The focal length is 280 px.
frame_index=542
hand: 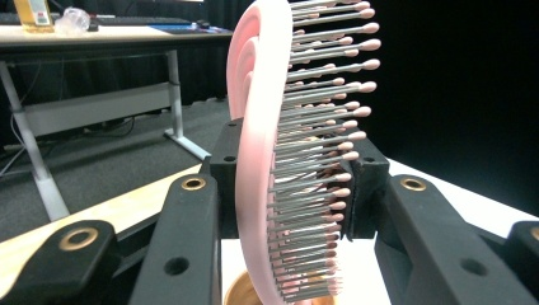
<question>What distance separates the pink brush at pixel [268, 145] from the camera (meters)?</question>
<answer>0.07 m.</answer>
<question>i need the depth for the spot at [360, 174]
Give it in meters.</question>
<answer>0.08 m.</answer>
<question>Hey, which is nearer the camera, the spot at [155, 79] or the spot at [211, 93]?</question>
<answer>The spot at [155, 79].</answer>
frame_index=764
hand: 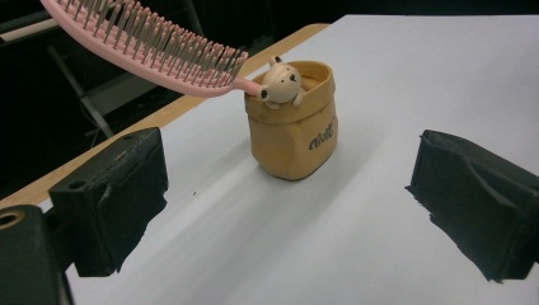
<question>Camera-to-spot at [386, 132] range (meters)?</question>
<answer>0.27 m.</answer>
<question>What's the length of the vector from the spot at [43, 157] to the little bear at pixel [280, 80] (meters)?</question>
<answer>1.66 m.</answer>
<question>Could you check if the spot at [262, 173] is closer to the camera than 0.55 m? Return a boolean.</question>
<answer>True</answer>
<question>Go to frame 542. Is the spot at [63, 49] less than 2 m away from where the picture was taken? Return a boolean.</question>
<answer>True</answer>
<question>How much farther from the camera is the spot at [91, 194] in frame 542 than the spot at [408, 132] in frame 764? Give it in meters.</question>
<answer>1.08 m.</answer>
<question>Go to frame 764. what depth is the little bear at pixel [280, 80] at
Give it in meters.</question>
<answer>0.18 m.</answer>
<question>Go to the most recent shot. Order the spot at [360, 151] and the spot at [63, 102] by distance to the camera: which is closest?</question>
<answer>The spot at [360, 151].</answer>
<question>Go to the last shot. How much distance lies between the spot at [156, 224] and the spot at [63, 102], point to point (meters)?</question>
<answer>1.48 m.</answer>
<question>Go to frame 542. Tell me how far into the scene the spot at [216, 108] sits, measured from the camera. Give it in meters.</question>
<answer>2.45 m.</answer>
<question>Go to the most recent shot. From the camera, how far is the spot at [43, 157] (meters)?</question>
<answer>1.38 m.</answer>
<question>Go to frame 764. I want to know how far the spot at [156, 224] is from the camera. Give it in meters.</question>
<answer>0.24 m.</answer>
